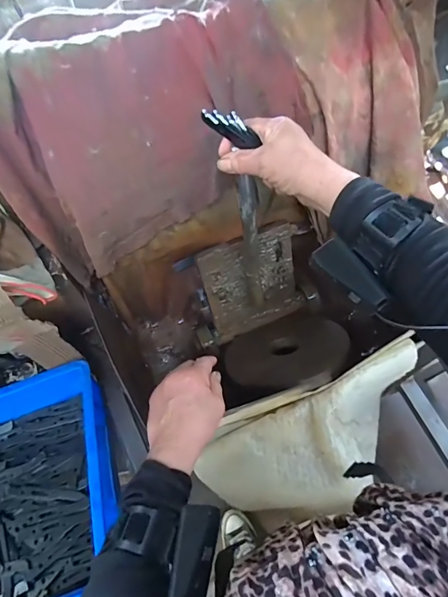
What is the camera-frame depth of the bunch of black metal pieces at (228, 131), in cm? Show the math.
Edge pixels: (204, 109), (255, 148)
Actual size across the view ~ 6.5 cm
Apparent size = sqrt((255 - 204)**2 + (148 - 109)**2) = 64 px
Focal length ~ 380 px
Depth = focal length * actual size / apparent size = 380 * 6.5 / 64 = 38.6 cm
